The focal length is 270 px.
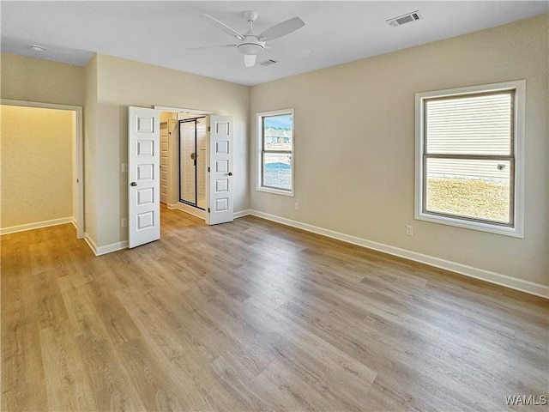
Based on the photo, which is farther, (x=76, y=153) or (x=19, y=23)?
(x=76, y=153)

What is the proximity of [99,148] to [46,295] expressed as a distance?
81.6 inches

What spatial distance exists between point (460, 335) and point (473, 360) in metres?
0.31

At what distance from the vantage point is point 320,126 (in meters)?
4.75

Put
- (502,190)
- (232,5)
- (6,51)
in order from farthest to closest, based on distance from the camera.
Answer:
1. (6,51)
2. (502,190)
3. (232,5)

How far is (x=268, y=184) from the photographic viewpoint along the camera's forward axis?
19.7 feet

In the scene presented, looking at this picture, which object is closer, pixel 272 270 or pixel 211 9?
pixel 211 9

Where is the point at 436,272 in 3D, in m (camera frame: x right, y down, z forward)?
(2.01, 0.83, 3.42)

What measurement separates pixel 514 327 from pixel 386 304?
3.32 feet

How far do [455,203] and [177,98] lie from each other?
4.56 metres

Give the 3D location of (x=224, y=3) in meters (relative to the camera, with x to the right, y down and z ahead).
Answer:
(-0.47, -1.88, 2.55)

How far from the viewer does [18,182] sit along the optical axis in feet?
16.4

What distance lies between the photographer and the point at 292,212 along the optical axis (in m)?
5.43

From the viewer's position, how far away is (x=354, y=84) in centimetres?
420

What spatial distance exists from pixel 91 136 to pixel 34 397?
3563 mm

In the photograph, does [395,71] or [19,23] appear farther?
[395,71]

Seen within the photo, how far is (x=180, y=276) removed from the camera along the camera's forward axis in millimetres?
3281

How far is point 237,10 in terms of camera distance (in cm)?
267

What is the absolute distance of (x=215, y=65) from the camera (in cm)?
447

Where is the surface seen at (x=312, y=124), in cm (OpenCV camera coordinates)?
(68, -144, 487)

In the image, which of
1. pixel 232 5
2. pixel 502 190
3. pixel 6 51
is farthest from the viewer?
pixel 6 51

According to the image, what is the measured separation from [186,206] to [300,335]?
5252 mm

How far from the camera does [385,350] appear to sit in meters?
2.06
